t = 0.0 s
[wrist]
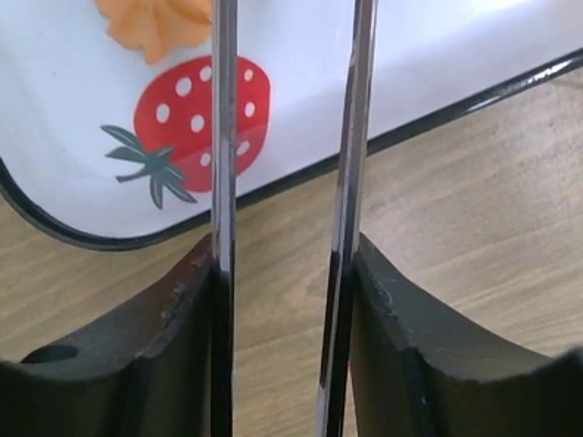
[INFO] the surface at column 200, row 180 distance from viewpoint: 20.4 cm
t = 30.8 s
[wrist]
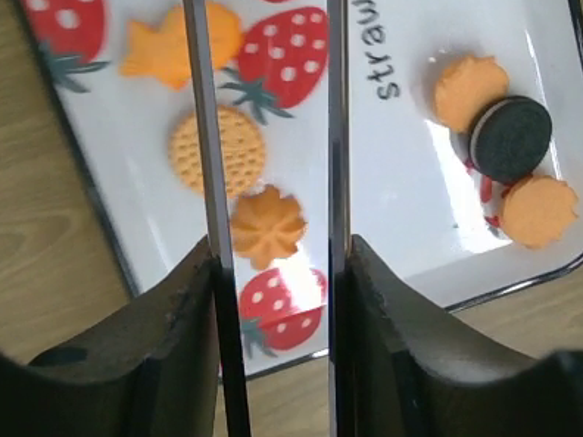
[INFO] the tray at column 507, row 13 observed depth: 29.5 cm
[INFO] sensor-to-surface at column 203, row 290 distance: 11.0 cm
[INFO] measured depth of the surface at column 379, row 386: 9.0 cm
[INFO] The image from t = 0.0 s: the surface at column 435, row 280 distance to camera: 22.5 cm
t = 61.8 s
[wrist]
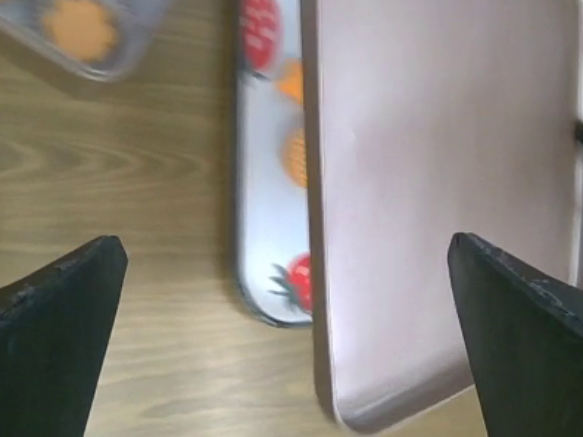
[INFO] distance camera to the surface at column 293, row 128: 43.9 cm
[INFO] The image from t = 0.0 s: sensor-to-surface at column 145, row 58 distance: 19.6 cm
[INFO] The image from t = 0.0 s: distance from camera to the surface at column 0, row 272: 22.9 cm
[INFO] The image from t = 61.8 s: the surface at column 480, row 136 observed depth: 24.8 cm
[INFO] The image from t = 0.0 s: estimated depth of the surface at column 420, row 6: 18.8 cm
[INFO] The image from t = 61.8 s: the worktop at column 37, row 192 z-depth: 35.4 cm
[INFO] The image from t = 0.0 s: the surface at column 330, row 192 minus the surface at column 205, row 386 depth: 9.6 cm
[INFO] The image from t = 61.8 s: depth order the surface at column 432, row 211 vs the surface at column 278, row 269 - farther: the surface at column 278, row 269
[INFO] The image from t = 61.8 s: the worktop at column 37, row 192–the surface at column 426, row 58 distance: 25.1 cm
